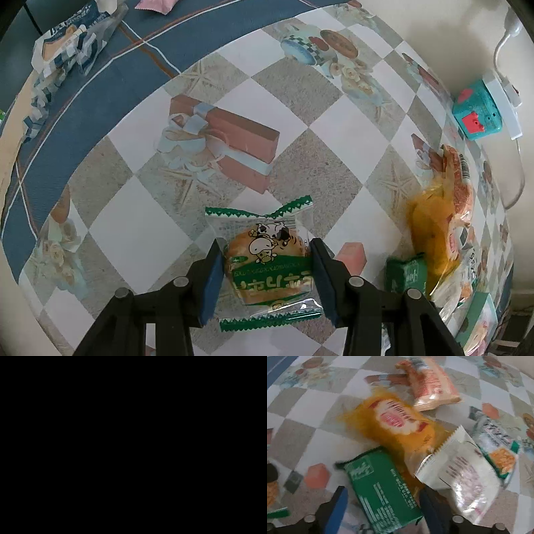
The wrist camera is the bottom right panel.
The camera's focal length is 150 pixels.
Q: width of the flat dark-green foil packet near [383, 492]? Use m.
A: roughly 0.039 metres
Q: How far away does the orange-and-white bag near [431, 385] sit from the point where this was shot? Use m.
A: I'd estimate 0.152 metres.
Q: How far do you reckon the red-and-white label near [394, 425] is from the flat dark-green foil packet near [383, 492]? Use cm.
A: My estimate is 5.3 centimetres.
